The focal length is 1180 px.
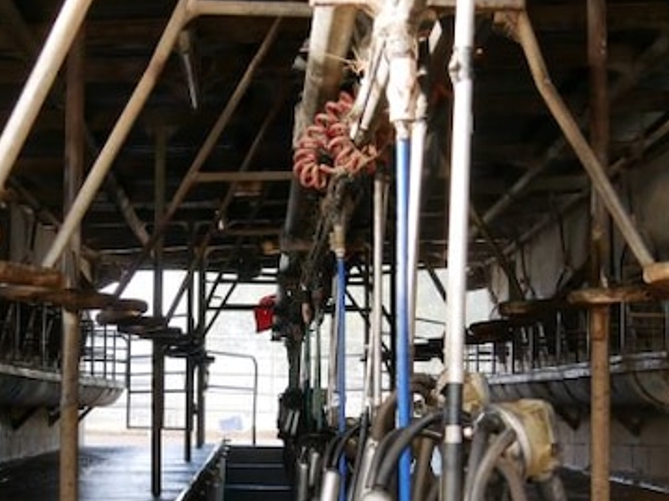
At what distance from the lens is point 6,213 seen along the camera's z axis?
12932mm

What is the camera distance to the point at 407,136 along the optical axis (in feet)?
9.83

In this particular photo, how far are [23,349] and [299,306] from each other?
4028 millimetres

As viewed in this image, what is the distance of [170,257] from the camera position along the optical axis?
59.6 feet

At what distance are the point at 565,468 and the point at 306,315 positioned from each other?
633cm

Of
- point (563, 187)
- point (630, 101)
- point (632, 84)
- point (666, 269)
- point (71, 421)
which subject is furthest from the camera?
point (563, 187)

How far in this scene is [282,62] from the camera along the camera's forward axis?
8.83m

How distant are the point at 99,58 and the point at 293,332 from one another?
4.89m

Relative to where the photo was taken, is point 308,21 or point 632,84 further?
point 632,84

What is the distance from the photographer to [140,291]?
26391 mm

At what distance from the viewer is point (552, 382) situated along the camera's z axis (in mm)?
12549

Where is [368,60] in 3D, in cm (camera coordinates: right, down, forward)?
(10, -60, 373)

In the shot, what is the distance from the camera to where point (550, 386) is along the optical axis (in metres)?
12.7

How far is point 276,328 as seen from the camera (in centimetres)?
1416

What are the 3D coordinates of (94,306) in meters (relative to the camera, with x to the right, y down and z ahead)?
(-0.97, 0.22, 4.69)

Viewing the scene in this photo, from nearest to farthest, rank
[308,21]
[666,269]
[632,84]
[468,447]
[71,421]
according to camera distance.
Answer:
[468,447] → [666,269] → [71,421] → [308,21] → [632,84]

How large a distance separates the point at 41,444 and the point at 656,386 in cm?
1195

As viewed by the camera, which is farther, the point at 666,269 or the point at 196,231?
the point at 196,231

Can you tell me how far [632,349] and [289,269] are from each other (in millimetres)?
3027

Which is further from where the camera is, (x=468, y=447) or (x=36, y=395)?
(x=36, y=395)

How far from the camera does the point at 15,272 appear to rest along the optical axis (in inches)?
150

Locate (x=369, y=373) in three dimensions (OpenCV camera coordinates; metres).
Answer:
(0.14, 0.49, 4.69)

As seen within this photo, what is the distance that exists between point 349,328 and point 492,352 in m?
7.65
